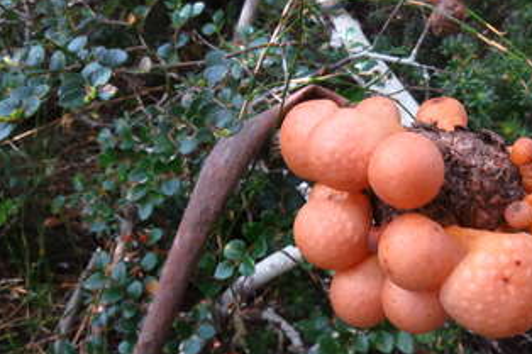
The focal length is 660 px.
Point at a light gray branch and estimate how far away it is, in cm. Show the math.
Pixel: (260, 276)
Endpoints: (217, 307), (297, 249)
Size in pixels = sqrt((297 - 217)^2 + (307 - 249)^2) = 99 px
Real size ≈ 4.7 cm
Distance from the camera = focal length * real size / size in pixels = 660 * 4.7 / 99 = 31.3 cm
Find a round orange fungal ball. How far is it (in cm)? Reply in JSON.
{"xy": [498, 283], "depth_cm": 18.6}
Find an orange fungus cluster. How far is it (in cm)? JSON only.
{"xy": [432, 243], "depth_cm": 18.9}
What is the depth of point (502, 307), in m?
0.185
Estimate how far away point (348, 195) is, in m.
0.207
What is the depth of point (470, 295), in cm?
18.8
